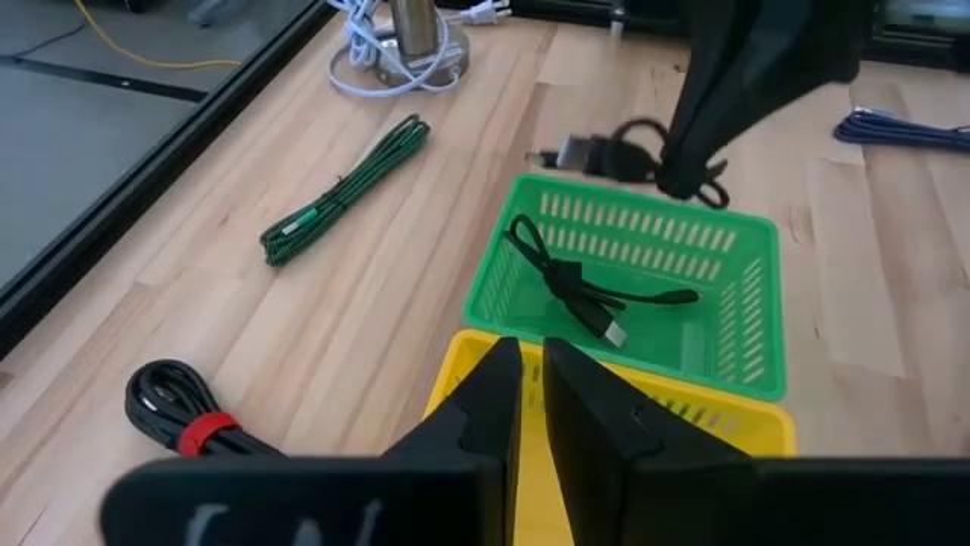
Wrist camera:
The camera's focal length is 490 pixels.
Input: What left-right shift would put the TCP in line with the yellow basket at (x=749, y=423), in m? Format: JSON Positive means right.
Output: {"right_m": 0.105}
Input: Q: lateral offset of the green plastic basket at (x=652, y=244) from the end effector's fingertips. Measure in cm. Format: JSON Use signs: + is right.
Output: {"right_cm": 9.1}
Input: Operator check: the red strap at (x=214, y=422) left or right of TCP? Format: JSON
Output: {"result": "left"}
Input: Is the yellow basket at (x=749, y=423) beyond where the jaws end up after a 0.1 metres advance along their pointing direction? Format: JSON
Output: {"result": false}
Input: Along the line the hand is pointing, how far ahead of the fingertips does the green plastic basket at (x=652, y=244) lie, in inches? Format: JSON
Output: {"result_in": 7.8}
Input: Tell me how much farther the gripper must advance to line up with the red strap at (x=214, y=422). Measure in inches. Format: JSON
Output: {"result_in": 4.3}
